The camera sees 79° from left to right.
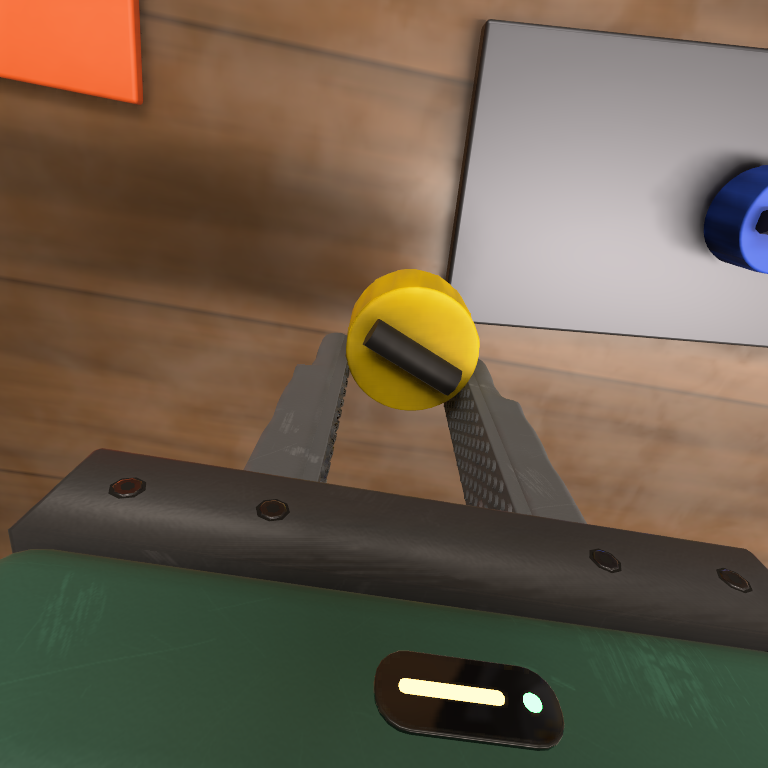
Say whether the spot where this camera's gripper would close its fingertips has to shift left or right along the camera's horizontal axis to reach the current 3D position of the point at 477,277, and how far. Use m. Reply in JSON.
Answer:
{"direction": "right", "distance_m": 0.041}

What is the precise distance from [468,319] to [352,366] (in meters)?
0.041

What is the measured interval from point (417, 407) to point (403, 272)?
4.7cm

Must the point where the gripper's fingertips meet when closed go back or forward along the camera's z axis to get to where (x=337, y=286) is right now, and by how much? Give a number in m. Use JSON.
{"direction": "forward", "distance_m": 0.064}

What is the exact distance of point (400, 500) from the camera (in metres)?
0.075

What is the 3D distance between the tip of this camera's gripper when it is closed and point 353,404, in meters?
0.100

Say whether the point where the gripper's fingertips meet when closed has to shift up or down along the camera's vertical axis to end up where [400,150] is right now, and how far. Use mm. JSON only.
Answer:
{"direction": "up", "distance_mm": 106}

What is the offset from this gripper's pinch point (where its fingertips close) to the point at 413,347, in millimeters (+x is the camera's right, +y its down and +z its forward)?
(3, -7, -41)

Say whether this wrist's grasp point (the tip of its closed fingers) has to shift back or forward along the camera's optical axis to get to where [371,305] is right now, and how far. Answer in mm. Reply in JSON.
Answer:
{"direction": "back", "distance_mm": 40}

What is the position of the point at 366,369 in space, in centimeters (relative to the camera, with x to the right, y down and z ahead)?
(-0.6, -0.5, 15.5)

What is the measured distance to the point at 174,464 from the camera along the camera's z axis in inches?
2.87

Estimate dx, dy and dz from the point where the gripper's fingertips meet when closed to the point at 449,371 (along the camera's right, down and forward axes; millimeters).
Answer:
(14, 1, -38)

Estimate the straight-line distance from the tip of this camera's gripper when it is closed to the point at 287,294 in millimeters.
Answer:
99

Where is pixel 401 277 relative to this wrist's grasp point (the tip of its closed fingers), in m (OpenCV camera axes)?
(-0.001, -0.031, -0.031)

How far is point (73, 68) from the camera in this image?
0.658ft

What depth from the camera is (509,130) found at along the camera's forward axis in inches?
8.13

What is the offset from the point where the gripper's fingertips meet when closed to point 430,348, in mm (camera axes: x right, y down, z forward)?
(9, -7, -34)

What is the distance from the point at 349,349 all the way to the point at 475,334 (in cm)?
4.1

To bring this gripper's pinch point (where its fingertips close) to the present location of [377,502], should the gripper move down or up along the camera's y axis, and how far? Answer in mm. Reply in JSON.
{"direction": "down", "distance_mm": 23}

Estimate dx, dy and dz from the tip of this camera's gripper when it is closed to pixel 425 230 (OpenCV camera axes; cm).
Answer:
(1.5, -7.4, 5.1)
